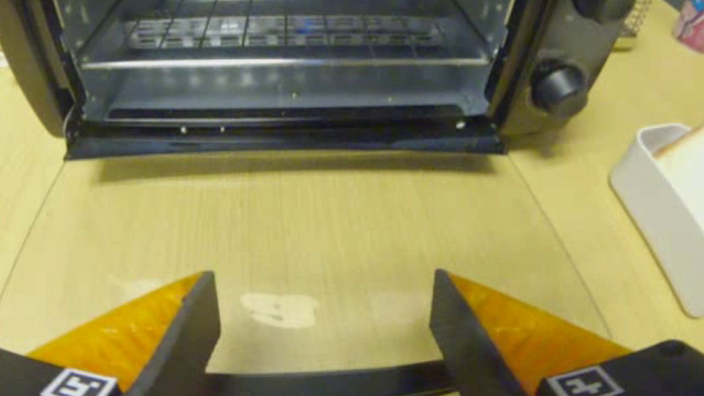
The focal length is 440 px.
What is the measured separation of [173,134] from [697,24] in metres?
0.617

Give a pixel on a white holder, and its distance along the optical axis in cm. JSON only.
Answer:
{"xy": [684, 245], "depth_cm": 21.5}

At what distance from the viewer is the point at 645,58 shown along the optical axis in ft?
1.299

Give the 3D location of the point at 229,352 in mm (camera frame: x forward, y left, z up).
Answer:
(204, 58, -91)

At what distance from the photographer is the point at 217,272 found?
22.9 cm

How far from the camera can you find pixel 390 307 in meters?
0.226

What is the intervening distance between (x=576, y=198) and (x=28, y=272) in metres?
0.350

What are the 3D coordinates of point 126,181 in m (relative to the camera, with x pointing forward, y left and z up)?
(0.256, 0.142, 0.006)

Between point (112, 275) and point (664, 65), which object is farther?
point (664, 65)

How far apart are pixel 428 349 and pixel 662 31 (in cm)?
54.9

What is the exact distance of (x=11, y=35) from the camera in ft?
0.520

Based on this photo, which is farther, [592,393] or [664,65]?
[664,65]

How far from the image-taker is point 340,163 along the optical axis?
28.0cm

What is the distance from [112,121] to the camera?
0.235 m

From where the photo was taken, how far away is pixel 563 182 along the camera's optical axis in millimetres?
283

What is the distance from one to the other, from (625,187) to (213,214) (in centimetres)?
27.1

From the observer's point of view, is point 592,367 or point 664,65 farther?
point 664,65

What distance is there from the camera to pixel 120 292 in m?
0.213
